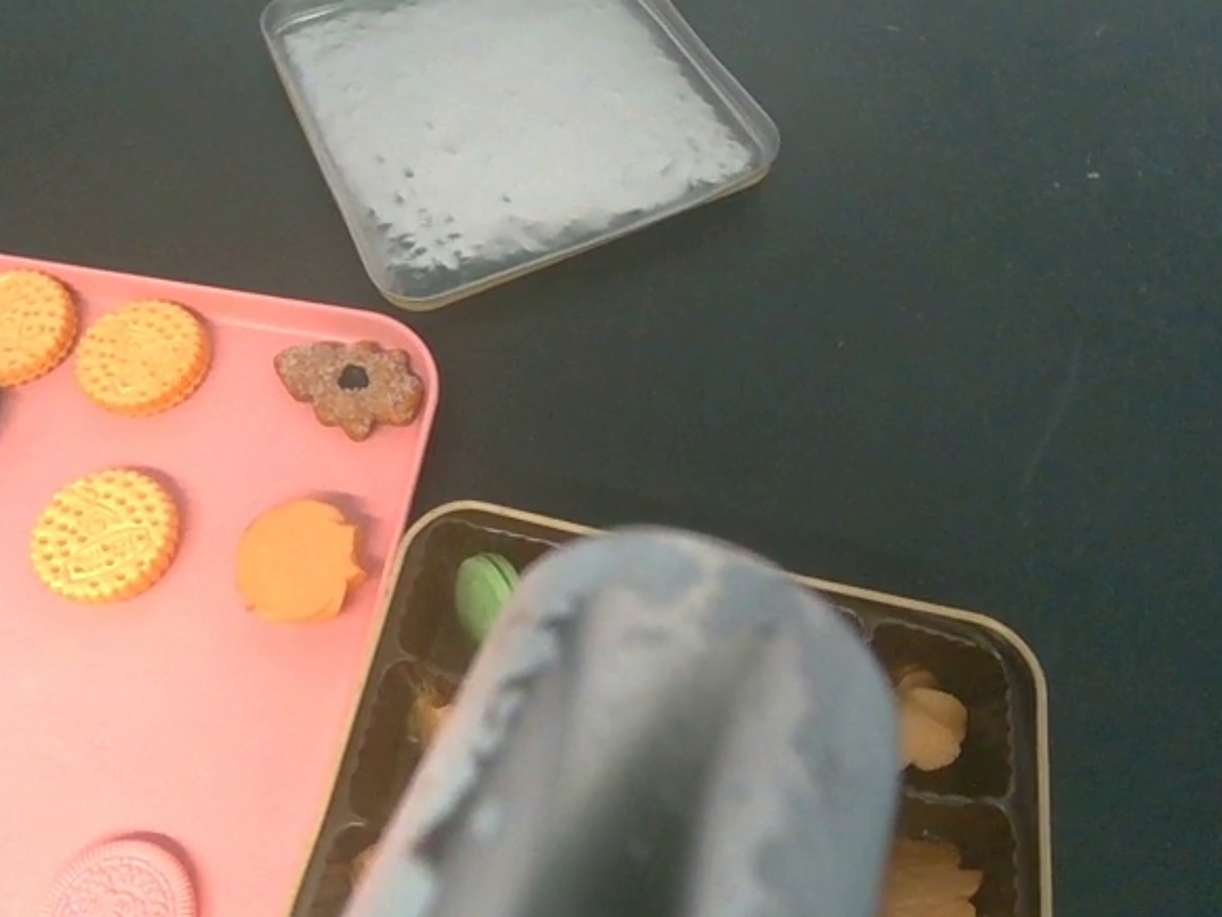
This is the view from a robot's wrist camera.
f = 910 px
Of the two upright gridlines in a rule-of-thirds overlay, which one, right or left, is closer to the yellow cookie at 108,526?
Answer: left
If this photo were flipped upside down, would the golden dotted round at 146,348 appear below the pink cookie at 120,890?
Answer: yes
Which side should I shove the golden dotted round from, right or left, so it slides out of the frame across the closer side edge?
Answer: right
